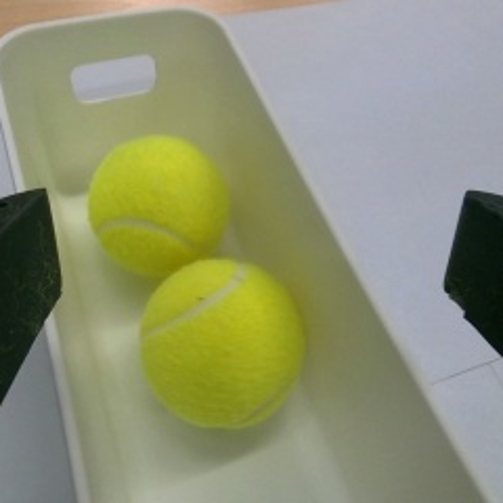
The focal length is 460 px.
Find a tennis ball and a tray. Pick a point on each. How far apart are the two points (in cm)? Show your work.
Tennis ball: pixel (223, 330), depth ≈ 16.2 cm
Tray: pixel (105, 78), depth ≈ 30.1 cm
Gap in the image plane ≈ 16.2 cm
Depth gap = 30.1 - 16.2 = 13.9 cm
Distance = sqrt(gap in the image plane^2 + depth gap^2) = sqrt(16.2^2 + 13.9^2) = 21.3 cm
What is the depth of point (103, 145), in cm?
24.2
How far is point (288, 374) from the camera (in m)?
0.171
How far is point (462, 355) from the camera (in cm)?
22.3
